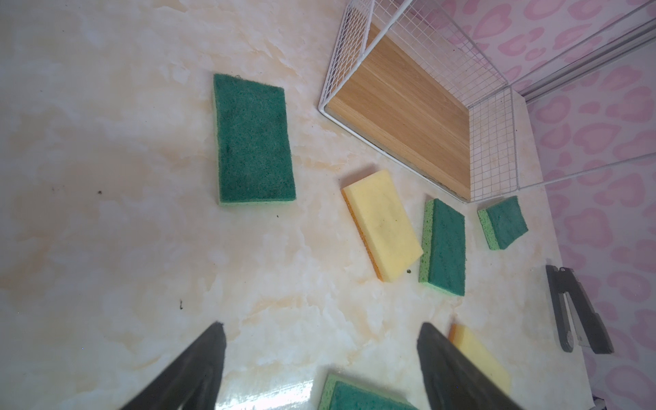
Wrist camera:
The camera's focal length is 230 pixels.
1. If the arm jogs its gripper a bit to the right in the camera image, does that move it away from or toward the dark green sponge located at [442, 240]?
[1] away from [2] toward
[2] toward
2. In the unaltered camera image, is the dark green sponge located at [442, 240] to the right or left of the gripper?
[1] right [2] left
[1] right
